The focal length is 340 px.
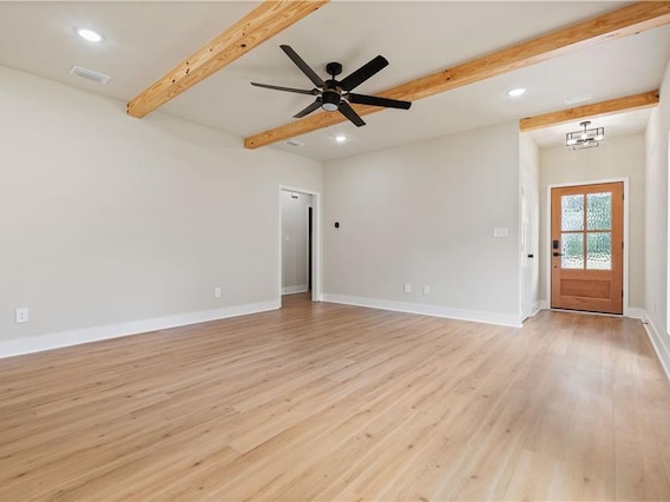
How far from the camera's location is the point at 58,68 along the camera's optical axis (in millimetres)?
3258

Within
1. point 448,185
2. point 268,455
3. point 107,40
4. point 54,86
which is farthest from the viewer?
point 448,185

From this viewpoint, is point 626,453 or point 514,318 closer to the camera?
point 626,453

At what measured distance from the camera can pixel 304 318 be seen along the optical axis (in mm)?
5128

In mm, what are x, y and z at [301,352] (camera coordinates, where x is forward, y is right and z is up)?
(3465, -344, -1034)

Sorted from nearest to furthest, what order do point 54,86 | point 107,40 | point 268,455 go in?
1. point 268,455
2. point 107,40
3. point 54,86

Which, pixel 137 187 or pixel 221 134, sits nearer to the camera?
pixel 137 187

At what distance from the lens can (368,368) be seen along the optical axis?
306 centimetres

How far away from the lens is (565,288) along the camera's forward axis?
5.96m

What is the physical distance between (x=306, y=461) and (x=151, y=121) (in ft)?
14.2

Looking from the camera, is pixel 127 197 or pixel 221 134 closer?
pixel 127 197

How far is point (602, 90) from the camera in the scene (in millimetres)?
3750

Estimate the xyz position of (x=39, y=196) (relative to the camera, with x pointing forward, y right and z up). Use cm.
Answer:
(343, -304, 56)

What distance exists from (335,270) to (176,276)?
3051mm

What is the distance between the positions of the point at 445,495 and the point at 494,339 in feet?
9.51

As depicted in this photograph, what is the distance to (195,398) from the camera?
2.40 meters

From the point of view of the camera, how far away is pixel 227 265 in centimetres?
516

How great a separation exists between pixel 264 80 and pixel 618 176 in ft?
18.2

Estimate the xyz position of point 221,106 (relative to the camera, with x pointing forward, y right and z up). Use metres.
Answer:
(4.16, -1.40, 1.77)

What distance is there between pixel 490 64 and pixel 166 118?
150 inches

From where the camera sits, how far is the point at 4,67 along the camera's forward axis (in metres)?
3.19

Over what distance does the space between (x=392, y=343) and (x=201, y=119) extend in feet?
12.5

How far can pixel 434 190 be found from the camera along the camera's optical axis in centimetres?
546
